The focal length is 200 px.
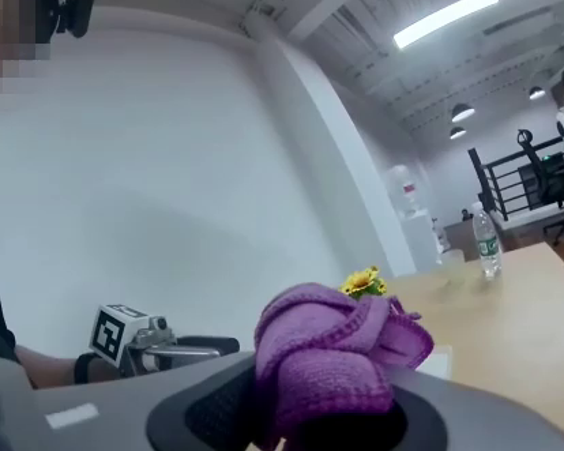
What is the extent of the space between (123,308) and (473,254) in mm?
3282

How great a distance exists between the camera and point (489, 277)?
44.6cm

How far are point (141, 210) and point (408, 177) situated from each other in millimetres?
1928

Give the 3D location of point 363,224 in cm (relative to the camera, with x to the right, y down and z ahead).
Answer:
(50.2, -1.6, 122.3)

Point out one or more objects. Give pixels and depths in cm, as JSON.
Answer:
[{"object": "bunched purple cloth", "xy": [334, 344], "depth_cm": 6.9}]

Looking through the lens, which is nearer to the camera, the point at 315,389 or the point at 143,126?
the point at 315,389

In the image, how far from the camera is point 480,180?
269.8 cm

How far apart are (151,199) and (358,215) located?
108.7 centimetres

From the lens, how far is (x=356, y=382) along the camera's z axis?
0.05m

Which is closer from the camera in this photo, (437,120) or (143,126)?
(143,126)

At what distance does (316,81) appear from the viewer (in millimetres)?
1458

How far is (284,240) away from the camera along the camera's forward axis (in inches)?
40.44

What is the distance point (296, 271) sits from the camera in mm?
1005

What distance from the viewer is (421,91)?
356.9 centimetres

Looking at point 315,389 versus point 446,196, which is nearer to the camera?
point 315,389

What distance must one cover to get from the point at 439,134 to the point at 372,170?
4719mm

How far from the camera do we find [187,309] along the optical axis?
63.8cm

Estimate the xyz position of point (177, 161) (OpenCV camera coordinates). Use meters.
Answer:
(-0.427, -0.269, 0.807)
